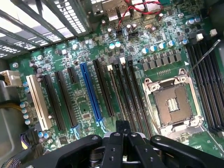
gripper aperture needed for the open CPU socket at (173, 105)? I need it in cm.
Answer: 7.6
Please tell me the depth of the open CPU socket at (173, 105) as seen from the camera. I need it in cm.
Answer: 21.4
